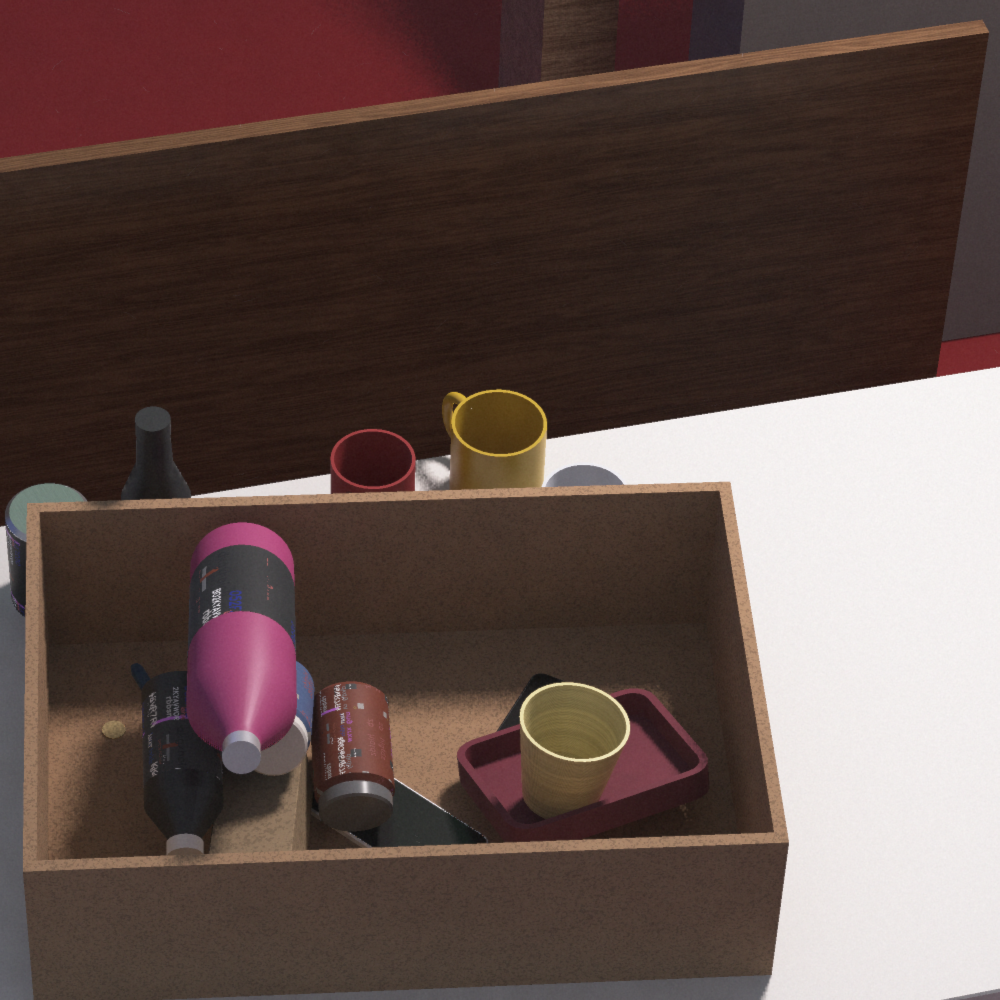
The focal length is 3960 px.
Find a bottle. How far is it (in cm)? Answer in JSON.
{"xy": [241, 643], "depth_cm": 315.3}
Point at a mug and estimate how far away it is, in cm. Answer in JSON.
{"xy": [495, 440], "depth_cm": 362.3}
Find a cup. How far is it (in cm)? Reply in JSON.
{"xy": [569, 746], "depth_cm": 331.1}
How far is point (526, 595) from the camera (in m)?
3.46
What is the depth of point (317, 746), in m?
3.31
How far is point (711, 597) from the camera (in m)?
3.46
